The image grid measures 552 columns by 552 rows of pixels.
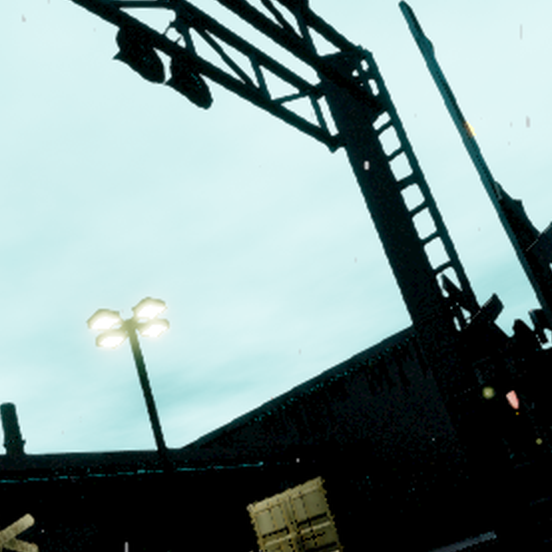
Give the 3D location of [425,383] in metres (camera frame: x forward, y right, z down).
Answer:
(43.61, 9.88, 7.62)

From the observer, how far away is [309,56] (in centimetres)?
846

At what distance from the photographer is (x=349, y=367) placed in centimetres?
4665

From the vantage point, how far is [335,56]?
9286 millimetres

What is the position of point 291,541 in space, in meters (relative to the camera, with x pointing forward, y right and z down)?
(15.21, 0.41, 6.73)

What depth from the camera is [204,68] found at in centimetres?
801

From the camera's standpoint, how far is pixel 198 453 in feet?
119

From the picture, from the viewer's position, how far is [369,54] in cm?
1063

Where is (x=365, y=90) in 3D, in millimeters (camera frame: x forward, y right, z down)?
(9437, 1119, -2308)

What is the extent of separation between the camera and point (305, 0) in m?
7.98

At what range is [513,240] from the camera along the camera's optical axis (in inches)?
266

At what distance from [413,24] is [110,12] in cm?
320

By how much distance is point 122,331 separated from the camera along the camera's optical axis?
17.7m
